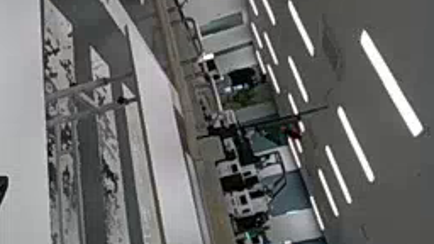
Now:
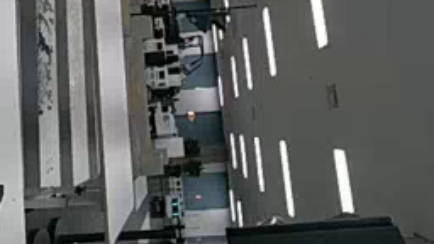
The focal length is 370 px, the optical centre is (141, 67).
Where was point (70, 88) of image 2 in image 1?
[141, 218]
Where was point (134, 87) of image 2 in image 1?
[215, 217]
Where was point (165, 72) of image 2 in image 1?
[246, 196]
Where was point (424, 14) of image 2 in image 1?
out of view
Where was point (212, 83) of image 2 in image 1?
[305, 204]
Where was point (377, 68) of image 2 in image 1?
out of view
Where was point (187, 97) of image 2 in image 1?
[280, 225]
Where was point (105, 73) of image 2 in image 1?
[163, 175]
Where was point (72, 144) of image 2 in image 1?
out of view
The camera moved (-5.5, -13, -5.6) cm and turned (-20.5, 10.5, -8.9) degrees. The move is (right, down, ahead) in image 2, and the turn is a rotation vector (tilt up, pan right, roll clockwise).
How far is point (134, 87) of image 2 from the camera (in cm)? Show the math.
In image 1: (215, 217)
Lens distortion: small
Without the rotation = (215, 217) rotated by (20.5, -10.5, 8.9) degrees = (131, 80)
Parallax in y = 80 − 87 = -7 px, too small to triangulate
Depth by eye ≈ 743.4 cm
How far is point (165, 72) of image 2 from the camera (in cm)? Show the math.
In image 1: (246, 196)
Lens distortion: small
Without the rotation = (246, 196) rotated by (20.5, -10.5, 8.9) degrees = (162, 65)
Parallax in y = 65 − 72 = -7 px, too small to triangulate
Depth by eye ≈ 965.9 cm
